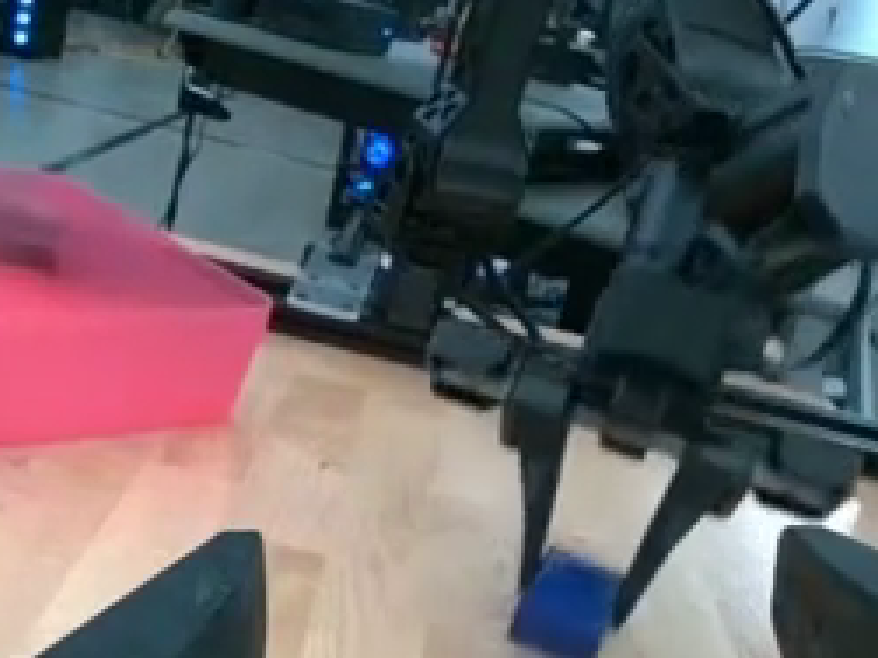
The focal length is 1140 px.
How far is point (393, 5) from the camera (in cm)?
121.9
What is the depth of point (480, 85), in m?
0.702
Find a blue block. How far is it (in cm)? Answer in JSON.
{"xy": [561, 621], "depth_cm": 44.5}
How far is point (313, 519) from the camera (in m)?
0.526
